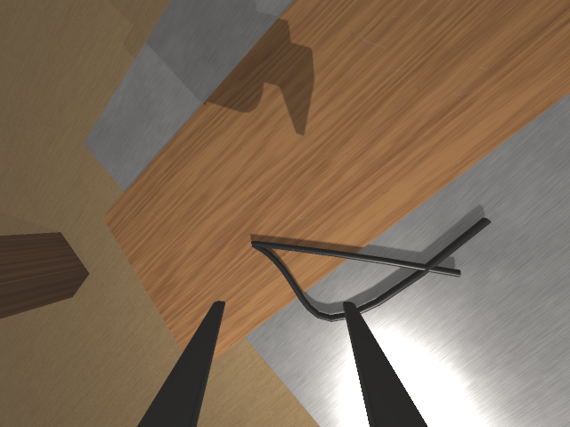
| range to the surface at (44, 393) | 1.46 m. |
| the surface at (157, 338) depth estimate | 1.20 m. |
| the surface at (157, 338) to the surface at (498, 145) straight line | 1.60 m. |
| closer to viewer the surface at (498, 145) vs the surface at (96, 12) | The surface at (498, 145). |
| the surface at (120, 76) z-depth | 1.31 m. |
